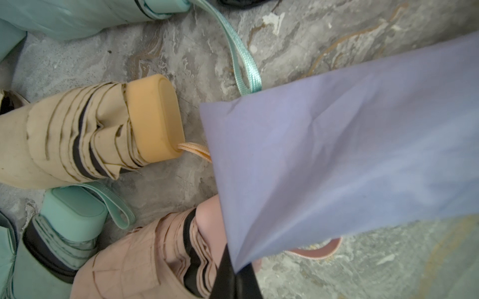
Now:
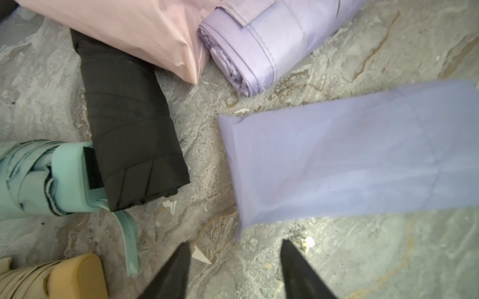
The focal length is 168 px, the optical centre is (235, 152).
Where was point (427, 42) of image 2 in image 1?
out of view
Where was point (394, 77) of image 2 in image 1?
out of view
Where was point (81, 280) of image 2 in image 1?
[163, 96]
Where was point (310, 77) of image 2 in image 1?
out of view
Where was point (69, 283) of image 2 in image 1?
[151, 93]
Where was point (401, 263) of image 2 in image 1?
out of view
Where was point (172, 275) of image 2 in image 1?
on the gripper
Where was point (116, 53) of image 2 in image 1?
out of view
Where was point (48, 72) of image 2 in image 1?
out of view
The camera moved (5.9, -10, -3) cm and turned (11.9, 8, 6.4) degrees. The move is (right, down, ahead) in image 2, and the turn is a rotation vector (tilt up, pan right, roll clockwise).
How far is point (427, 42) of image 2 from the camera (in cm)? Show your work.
Match in image 1: out of view, so can't triangulate
Estimated depth ≈ 13.9 cm
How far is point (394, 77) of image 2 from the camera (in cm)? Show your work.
Match in image 1: out of view, so can't triangulate
Estimated depth ≈ 14.0 cm
